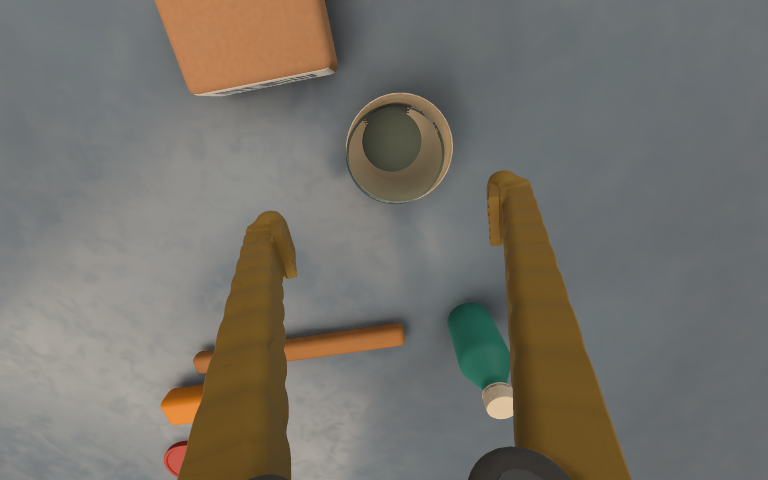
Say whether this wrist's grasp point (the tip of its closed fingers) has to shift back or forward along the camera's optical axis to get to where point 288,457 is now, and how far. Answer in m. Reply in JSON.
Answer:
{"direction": "back", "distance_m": 0.144}

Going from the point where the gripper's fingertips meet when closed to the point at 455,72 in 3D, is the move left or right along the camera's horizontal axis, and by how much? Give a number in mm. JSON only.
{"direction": "right", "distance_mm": 70}

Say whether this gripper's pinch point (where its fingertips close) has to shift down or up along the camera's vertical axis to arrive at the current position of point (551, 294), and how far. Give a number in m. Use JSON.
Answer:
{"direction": "down", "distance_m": 0.034}

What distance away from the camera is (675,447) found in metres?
0.552

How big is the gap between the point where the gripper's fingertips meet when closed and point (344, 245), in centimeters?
17.3

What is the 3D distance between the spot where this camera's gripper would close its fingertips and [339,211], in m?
0.156

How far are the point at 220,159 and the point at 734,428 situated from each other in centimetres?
88.4

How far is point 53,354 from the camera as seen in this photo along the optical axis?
46.4cm

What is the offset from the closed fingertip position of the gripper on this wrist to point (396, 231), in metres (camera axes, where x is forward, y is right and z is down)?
(0.156, 0.013, 0.006)

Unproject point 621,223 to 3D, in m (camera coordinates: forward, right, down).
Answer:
(0.386, 0.287, -0.020)

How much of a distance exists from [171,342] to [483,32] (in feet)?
1.800

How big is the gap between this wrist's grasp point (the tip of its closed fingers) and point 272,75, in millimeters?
163

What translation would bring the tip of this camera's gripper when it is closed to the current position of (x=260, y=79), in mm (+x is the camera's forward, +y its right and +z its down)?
(42, -109, -122)

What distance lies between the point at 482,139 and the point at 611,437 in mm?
328

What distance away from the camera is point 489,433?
53.6cm

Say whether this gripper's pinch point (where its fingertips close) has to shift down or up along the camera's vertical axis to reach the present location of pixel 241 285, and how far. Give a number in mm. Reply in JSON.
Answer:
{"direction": "down", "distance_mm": 37}

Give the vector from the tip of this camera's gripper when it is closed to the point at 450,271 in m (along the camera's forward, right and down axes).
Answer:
(0.179, 0.083, 0.057)

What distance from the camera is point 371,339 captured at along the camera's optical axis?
42.8cm

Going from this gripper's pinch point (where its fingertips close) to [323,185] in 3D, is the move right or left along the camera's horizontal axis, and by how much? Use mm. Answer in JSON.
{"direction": "left", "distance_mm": 71}

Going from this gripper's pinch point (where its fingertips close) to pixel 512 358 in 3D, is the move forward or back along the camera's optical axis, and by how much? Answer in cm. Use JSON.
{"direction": "back", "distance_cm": 14.1}
